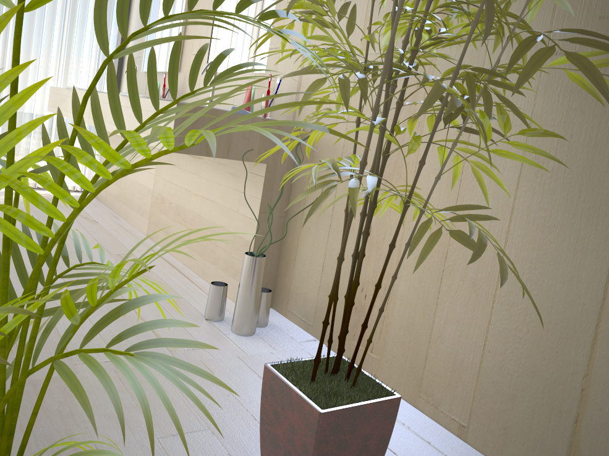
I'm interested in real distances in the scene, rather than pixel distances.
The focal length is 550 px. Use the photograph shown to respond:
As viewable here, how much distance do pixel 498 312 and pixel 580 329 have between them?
0.22 m

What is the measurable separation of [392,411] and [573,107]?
0.81 meters

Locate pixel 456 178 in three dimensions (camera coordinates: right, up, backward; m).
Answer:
(0.35, 0.11, -1.25)

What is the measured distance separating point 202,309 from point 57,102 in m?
2.16

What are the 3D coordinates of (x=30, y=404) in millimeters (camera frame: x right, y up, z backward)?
(-653, -419, -1338)

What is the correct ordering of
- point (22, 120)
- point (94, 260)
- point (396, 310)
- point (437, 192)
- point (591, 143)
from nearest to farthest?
point (591, 143) < point (437, 192) < point (396, 310) < point (94, 260) < point (22, 120)

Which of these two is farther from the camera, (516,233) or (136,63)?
(136,63)

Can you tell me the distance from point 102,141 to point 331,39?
2.04ft

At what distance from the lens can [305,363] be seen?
115cm

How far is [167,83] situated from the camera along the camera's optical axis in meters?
3.42

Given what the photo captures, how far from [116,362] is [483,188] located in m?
0.89

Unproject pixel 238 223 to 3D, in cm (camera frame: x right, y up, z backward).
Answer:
(-27, 2, -230)

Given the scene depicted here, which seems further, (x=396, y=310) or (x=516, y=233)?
(x=396, y=310)

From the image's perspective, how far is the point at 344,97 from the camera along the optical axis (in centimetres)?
89

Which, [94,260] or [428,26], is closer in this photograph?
[428,26]

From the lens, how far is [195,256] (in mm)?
2642

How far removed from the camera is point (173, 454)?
4.08 feet

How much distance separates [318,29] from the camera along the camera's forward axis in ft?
6.95

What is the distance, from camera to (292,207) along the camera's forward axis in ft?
7.28

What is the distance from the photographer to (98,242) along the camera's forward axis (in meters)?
2.90

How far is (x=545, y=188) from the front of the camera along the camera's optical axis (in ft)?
4.37

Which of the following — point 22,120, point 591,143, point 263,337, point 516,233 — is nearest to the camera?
point 591,143

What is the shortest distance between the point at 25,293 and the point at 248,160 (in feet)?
4.86
